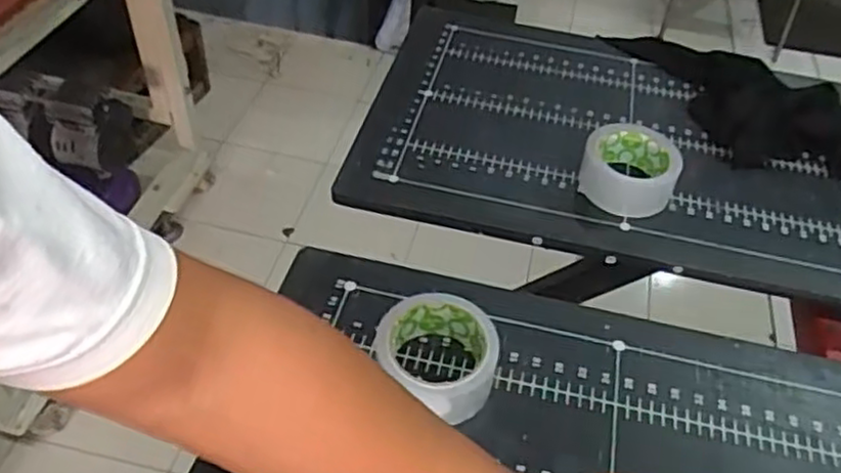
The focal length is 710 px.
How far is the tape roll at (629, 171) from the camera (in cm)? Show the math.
Endpoints: (579, 169), (682, 169)
True span ≈ 11.2 cm
Span in the image = 682 − 579 = 103 px
Distance = focal length × true span ÷ span in the image = 710 × 11.2 ÷ 103 = 77.2 cm
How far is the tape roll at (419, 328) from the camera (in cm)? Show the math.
Endpoints: (388, 310), (488, 397)
True span ≈ 11.0 cm
Span in the image = √((488 − 388)² + (397 − 310)²) = 133 px
Distance = focal length × true span ÷ span in the image = 710 × 11.0 ÷ 133 = 58.7 cm
